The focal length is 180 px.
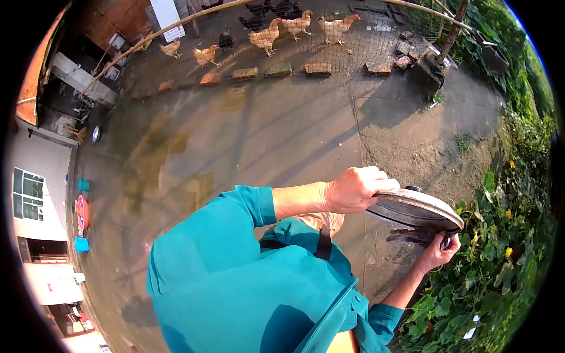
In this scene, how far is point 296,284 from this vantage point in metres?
0.173

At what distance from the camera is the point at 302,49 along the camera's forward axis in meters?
1.431

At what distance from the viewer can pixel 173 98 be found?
1603 mm

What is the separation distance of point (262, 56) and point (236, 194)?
5.457 ft

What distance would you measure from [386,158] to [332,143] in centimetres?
41.6

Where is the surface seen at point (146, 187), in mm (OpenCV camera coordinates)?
(-1506, 138, 1505)

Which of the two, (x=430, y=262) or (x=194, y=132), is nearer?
(x=430, y=262)

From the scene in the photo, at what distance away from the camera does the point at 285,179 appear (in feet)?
4.163

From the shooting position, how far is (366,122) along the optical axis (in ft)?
4.082

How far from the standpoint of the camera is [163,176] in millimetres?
1458

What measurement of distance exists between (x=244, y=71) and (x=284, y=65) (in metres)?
0.371

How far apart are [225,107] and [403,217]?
1.543 metres

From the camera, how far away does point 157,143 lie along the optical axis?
1.562 m

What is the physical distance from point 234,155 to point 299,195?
1.184m

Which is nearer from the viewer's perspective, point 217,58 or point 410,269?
point 410,269

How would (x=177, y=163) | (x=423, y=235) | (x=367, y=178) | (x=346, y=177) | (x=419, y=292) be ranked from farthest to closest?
(x=177, y=163), (x=419, y=292), (x=423, y=235), (x=346, y=177), (x=367, y=178)

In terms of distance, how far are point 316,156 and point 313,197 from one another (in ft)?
3.290

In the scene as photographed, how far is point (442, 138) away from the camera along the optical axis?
1107 millimetres

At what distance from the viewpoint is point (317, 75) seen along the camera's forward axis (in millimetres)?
1365

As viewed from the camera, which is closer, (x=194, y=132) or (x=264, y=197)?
(x=264, y=197)

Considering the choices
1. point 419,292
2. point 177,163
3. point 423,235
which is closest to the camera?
point 423,235

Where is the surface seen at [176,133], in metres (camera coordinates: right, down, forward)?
(-1.089, -0.407, 1.523)

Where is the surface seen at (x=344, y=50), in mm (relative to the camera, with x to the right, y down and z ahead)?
(550, -1187, 1380)
